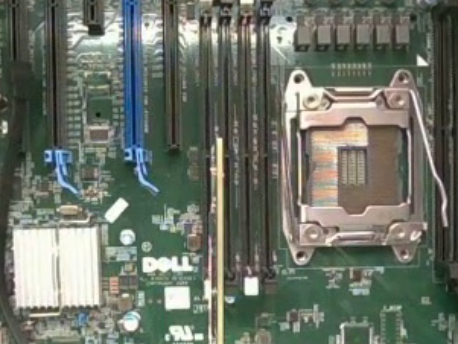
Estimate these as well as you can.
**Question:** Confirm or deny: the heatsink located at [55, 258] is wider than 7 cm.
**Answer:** no

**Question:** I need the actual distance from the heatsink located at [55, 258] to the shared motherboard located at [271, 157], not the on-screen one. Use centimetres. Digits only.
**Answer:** 12.6

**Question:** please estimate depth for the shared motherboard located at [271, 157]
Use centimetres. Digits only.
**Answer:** 32.0

